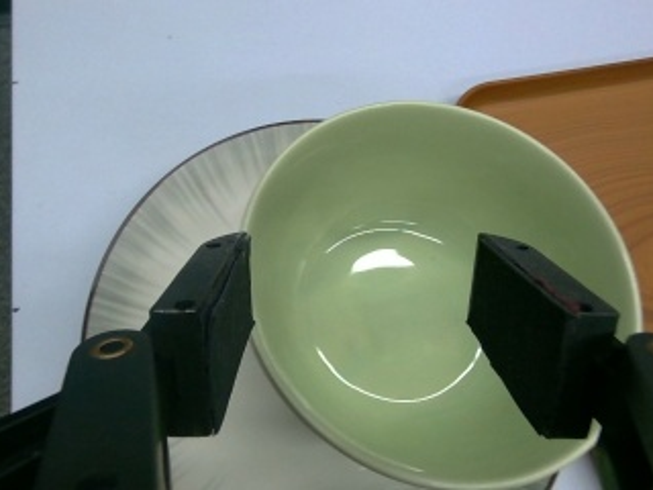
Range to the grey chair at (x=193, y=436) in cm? I don't see a grey chair.
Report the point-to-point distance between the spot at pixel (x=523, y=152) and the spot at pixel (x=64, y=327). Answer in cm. approx. 19.2 cm
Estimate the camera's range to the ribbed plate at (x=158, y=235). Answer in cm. approx. 17.7 cm
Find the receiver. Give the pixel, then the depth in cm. I'd need a view that shows the receiver, and this one doesn't.
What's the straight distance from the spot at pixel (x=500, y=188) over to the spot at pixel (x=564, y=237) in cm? approx. 2.8 cm
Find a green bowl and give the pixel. (x=419, y=297)
